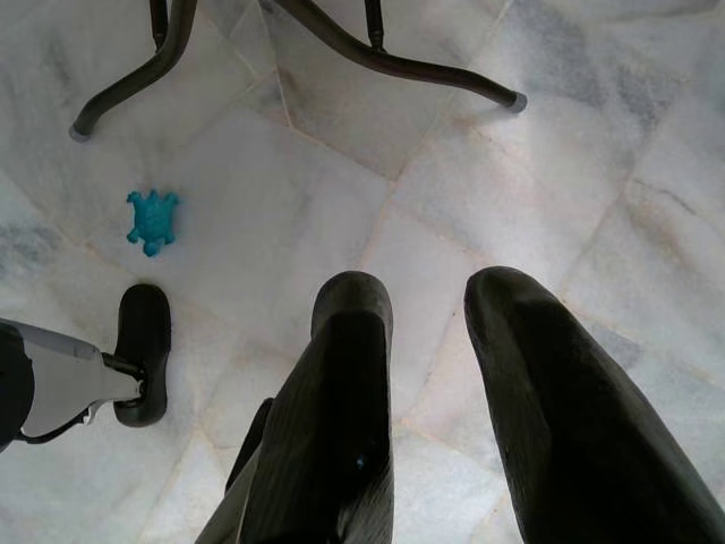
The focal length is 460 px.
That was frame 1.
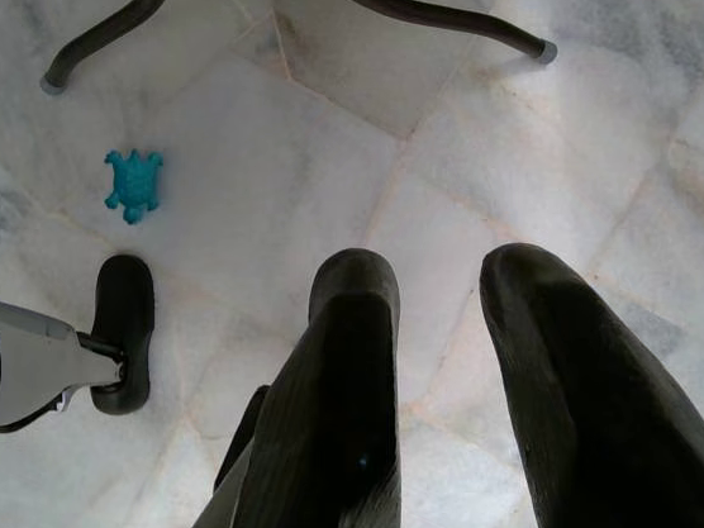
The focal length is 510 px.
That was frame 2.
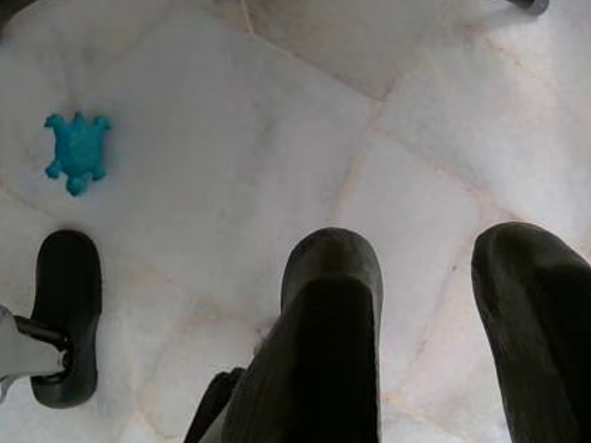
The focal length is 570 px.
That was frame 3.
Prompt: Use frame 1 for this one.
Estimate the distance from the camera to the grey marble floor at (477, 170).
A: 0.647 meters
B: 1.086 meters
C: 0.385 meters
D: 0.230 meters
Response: A: 0.647 meters

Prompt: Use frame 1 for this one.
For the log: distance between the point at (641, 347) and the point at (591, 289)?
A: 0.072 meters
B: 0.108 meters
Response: B: 0.108 meters

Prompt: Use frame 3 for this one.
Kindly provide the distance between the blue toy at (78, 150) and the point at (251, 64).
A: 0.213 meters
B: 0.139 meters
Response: A: 0.213 meters

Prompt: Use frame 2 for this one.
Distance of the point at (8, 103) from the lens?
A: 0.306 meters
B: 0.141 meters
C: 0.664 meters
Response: C: 0.664 meters

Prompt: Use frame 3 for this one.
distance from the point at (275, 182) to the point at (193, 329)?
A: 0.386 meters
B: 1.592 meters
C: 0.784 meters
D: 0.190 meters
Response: D: 0.190 meters

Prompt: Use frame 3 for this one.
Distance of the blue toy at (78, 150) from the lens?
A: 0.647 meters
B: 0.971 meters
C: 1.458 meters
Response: A: 0.647 meters

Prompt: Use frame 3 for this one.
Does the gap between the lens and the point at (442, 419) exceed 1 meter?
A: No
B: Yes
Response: A: No

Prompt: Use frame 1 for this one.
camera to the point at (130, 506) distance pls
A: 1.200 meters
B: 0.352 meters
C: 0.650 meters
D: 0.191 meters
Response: C: 0.650 meters

